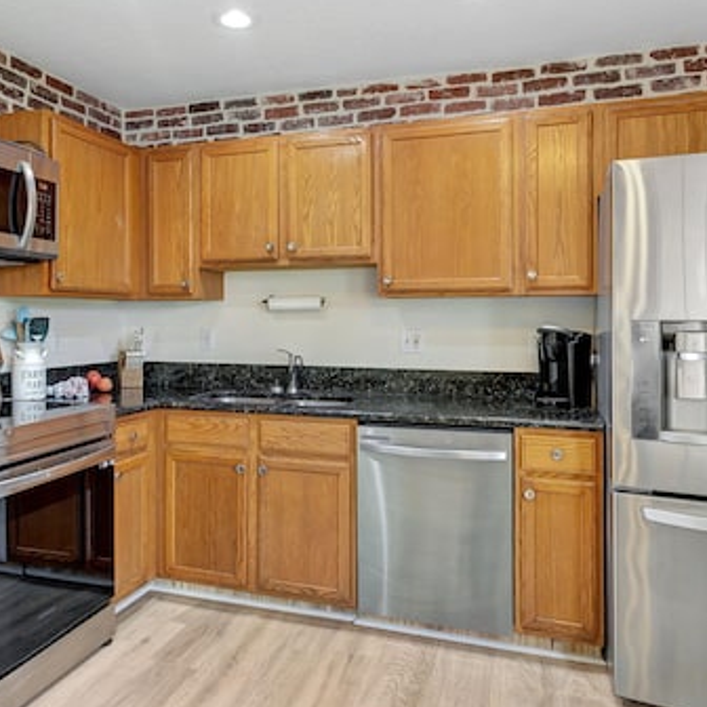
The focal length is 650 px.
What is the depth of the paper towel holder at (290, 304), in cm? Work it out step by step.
Edges: (262, 304), (325, 303)
Real span ≈ 33.2 cm
Span in the image = sqrt((325 - 262)^2 + (304 - 303)^2) = 63 px
Depth = focal length * real span / span in the image = 650 * 33.2 / 63 = 342.5 cm
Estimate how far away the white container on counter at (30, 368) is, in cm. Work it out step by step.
Edges: (27, 341), (27, 401)
Real span ≈ 25.7 cm
Span in the image = 401 - 341 = 60 px
Depth = focal length * real span / span in the image = 650 * 25.7 / 60 = 278.4 cm
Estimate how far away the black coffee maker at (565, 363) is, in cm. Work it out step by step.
Edges: (565, 328), (565, 407)
Real span ≈ 34.2 cm
Span in the image = 407 - 328 = 79 px
Depth = focal length * real span / span in the image = 650 * 34.2 / 79 = 281.4 cm
